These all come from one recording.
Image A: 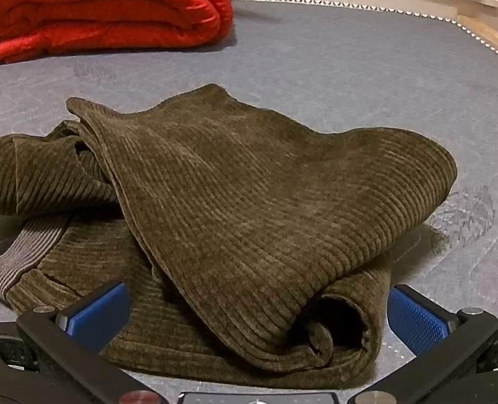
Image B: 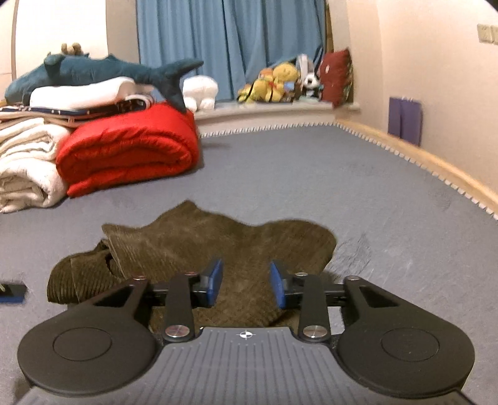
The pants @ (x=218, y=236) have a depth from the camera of 39.0 cm.
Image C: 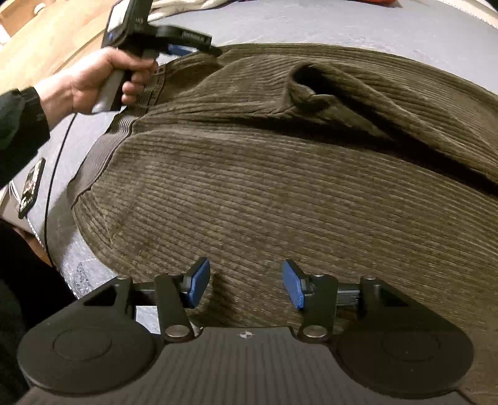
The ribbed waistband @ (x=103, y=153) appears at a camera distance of 26.0 cm.
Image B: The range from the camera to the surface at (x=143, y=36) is 132.3 cm.
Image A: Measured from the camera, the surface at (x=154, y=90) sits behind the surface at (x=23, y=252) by 31.5 cm.
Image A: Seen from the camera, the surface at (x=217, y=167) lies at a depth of 36.9 cm.
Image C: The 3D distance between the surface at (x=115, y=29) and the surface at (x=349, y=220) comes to 34.5 cm.
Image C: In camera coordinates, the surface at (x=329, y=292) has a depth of 8.0 cm.
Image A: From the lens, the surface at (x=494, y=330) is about 7.5 cm away.
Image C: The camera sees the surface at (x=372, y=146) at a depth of 18.7 cm.
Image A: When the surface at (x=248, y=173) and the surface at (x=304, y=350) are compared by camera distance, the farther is the surface at (x=248, y=173).
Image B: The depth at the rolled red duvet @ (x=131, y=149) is 68.1 cm.
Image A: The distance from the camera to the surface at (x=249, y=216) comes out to 30.4 cm.
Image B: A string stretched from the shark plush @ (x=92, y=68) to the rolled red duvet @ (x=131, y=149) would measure 49.0 cm.
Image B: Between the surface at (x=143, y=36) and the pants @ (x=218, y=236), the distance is 185.3 cm.
